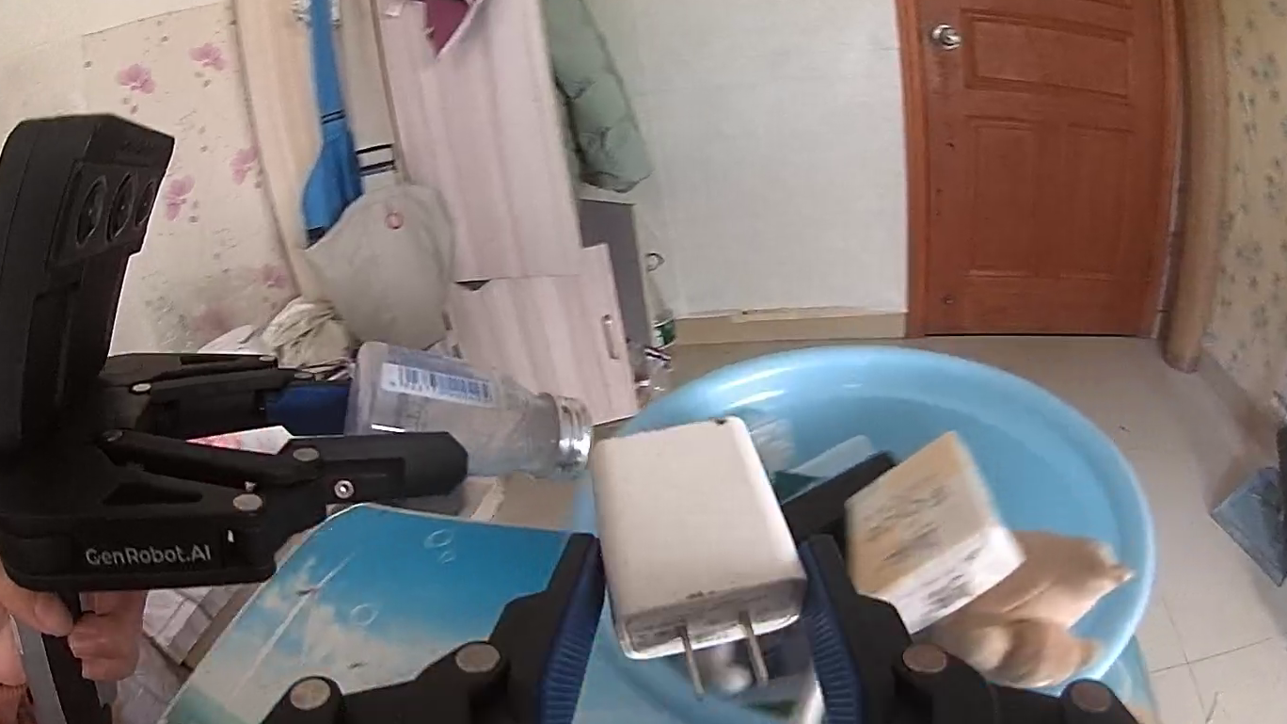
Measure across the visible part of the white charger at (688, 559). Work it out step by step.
True size ≈ 3.6 cm
Endpoints: (606, 573), (793, 542)
Size in the image = √((793 - 606)² + (573 - 542)²) = 190 px
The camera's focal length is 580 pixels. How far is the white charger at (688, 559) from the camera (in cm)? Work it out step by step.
Depth = focal length · true size / size in the image = 580 · 3.6 / 190 = 11.0 cm
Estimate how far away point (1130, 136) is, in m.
1.18
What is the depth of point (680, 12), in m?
1.26
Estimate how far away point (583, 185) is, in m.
1.31
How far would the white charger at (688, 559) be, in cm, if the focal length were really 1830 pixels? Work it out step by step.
Depth = focal length · true size / size in the image = 1830 · 3.6 / 190 = 34.7 cm
